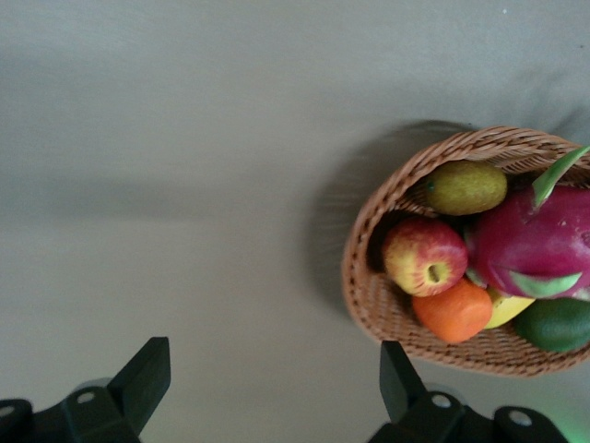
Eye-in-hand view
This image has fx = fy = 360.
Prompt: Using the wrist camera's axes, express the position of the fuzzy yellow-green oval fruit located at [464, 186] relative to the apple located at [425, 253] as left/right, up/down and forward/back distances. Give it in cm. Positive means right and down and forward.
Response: (2.7, -5.5, -1.4)

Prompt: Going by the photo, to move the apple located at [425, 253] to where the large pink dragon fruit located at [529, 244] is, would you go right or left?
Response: right

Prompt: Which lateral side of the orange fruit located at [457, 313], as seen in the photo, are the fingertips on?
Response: left

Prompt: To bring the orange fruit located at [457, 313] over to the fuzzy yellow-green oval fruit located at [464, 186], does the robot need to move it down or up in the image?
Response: up

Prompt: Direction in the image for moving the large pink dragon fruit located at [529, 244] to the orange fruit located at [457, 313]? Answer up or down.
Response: down

